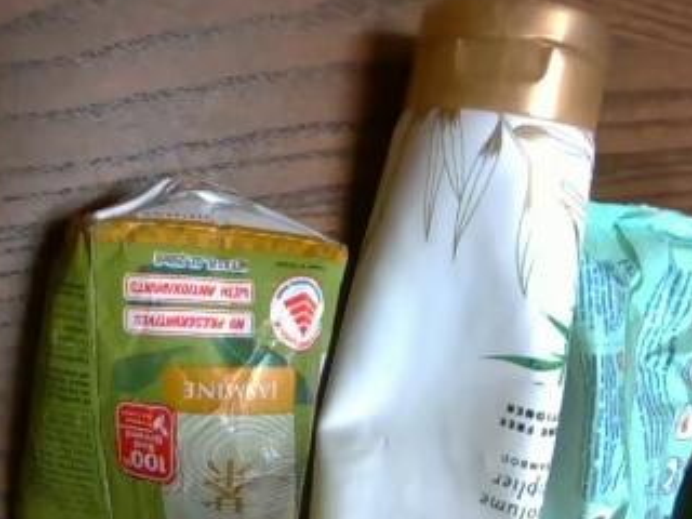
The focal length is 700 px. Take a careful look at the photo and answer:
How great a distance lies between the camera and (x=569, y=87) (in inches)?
6.51

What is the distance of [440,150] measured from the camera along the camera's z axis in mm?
165

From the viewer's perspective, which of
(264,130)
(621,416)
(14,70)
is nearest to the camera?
(14,70)

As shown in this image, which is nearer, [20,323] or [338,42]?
[20,323]

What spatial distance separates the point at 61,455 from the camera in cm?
13.9

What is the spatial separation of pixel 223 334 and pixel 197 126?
0.066 meters

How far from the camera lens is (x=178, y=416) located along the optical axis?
13.0 cm

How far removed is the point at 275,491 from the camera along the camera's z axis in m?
0.135

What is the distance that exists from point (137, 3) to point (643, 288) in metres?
0.161

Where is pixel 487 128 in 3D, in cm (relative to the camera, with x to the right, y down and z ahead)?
(3.2, -3.0, 16.2)

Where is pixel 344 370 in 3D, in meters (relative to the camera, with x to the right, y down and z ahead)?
(-0.001, 0.027, 0.169)

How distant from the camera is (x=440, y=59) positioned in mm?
169

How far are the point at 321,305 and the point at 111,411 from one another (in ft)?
0.151

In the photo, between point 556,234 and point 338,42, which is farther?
point 338,42

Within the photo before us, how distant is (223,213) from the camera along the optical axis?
5.54 inches

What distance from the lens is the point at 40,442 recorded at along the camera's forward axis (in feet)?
0.464

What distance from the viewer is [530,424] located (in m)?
0.164

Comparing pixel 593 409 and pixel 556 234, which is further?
pixel 593 409

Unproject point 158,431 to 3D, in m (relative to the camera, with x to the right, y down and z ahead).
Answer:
(-0.036, 0.033, 0.131)

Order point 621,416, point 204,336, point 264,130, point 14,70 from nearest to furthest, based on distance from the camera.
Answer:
point 204,336 < point 14,70 < point 264,130 < point 621,416

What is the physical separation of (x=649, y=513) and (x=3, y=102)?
21.3cm

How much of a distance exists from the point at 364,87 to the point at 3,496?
0.456ft
